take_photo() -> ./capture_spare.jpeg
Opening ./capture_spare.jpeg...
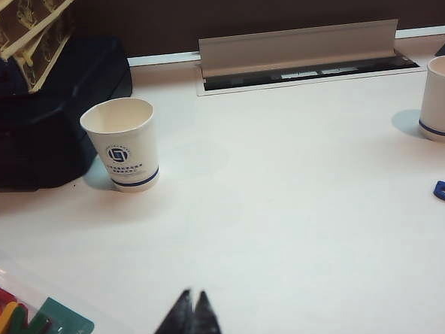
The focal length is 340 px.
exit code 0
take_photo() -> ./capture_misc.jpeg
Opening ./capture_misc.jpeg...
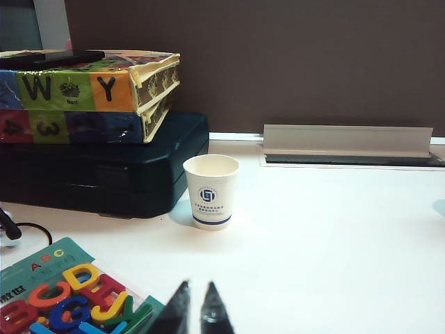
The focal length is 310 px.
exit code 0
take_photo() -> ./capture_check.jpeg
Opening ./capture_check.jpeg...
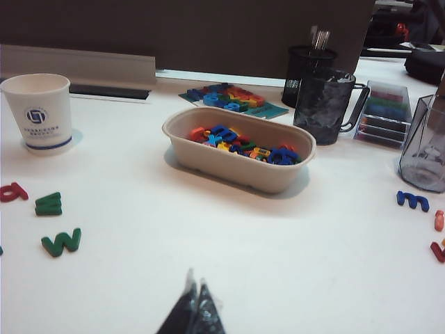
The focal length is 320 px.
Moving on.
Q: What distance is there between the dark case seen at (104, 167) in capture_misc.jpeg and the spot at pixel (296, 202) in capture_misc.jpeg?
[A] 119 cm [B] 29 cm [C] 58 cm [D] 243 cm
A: [B]
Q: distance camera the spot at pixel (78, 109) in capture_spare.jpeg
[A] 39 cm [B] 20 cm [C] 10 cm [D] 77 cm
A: [A]
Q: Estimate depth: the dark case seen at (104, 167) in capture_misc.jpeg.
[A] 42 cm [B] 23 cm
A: [A]
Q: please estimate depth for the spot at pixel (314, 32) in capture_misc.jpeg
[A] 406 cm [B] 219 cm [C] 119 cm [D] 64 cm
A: [D]
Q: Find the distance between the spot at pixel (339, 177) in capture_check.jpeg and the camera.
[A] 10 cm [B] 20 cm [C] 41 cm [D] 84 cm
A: [C]
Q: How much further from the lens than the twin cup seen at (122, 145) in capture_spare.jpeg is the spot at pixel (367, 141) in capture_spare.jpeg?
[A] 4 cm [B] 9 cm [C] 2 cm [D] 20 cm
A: [B]
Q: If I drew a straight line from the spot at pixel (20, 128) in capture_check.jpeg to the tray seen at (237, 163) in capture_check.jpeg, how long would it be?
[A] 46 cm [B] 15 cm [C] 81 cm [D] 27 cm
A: [D]
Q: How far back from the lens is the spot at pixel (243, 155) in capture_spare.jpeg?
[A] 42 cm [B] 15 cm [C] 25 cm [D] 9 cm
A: [A]
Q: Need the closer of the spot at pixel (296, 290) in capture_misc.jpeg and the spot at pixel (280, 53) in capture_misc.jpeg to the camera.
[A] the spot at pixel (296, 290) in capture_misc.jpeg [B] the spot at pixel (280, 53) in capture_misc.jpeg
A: [A]
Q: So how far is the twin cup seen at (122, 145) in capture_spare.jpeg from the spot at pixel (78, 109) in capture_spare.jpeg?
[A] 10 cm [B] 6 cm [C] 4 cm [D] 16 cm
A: [A]
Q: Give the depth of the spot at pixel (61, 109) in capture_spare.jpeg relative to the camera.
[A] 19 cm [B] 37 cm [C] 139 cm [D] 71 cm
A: [B]
